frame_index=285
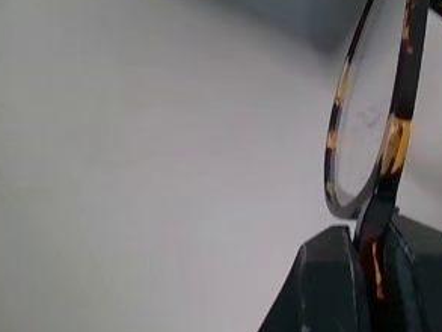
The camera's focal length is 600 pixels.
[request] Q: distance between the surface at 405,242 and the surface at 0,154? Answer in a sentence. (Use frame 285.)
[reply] The segment joining the surface at 405,242 and the surface at 0,154 has a length of 189 millimetres.
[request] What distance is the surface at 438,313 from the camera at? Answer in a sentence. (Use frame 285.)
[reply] Along the camera's viewing axis, the surface at 438,313 is 64 millimetres out.
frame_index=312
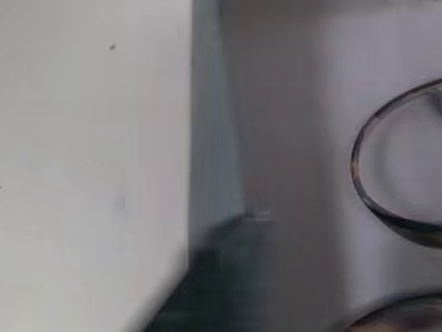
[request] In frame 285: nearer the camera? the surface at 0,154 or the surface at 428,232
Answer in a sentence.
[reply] Looking at the surface at 0,154 and the surface at 428,232, what sits nearer the lens is the surface at 428,232.
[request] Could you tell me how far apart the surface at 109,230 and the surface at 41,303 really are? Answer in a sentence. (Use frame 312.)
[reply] A straight line from the surface at 109,230 to the surface at 41,303 would be 24 millimetres long.
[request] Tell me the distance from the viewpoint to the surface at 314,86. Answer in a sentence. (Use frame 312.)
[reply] Seen from the camera, the surface at 314,86 lies at a depth of 163 millimetres.
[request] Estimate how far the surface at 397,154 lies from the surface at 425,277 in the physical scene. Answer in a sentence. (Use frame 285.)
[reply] The surface at 425,277 and the surface at 397,154 are 29 millimetres apart.
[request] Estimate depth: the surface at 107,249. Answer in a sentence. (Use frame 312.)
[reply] From where the picture was taken, the surface at 107,249 is about 155 millimetres away.
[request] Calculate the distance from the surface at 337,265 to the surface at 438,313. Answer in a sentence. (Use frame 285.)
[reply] The surface at 337,265 and the surface at 438,313 sit about 15 millimetres from each other.
